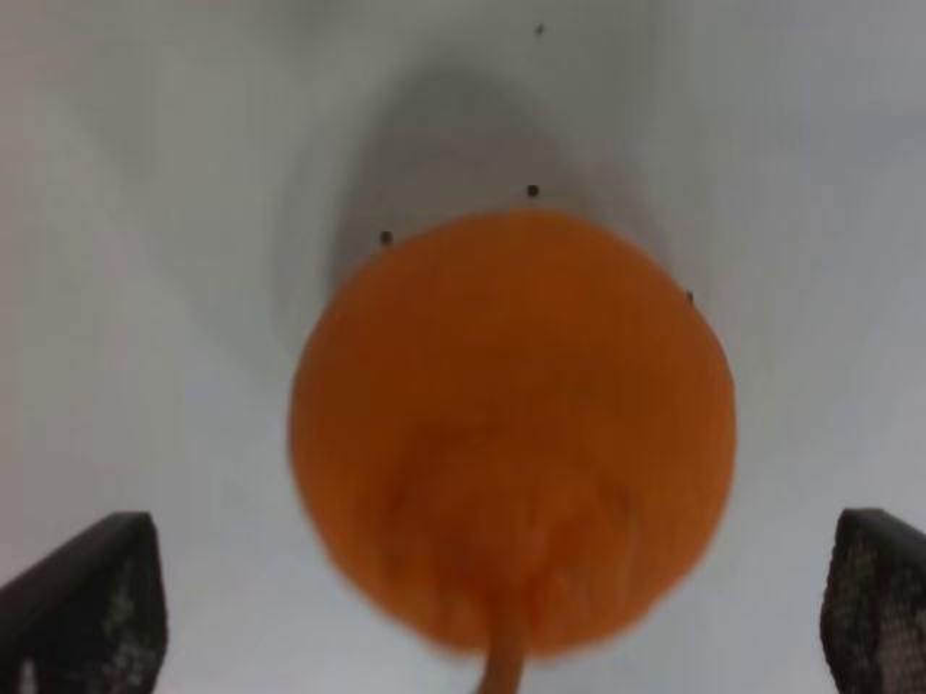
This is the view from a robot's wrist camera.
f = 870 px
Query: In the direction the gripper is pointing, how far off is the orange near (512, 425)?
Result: The along-axis distance from the fingertips to the orange near (512, 425) works out to 0.025 metres.
